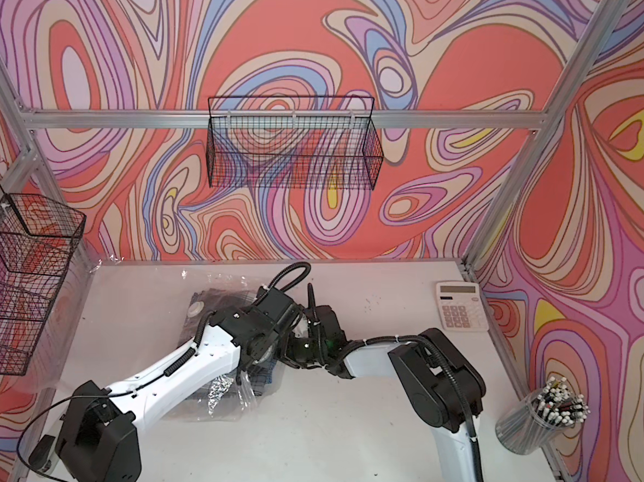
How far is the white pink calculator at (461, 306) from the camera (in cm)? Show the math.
Actual span ≈ 12.5 cm
Opposite edges: (439, 310), (483, 302)
Span in pixels = √((483 − 439)² + (310 − 302)²) = 45 px
Focal length ≈ 400 px
Distance from the camera = focal length × actual span ÷ span in pixels = 400 × 12.5 ÷ 45 = 111.1 cm
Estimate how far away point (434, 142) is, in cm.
97.8
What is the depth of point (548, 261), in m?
0.925
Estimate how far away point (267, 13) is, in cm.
78.5
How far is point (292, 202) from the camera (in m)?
1.112
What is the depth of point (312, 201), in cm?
111.3
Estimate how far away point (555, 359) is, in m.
0.907
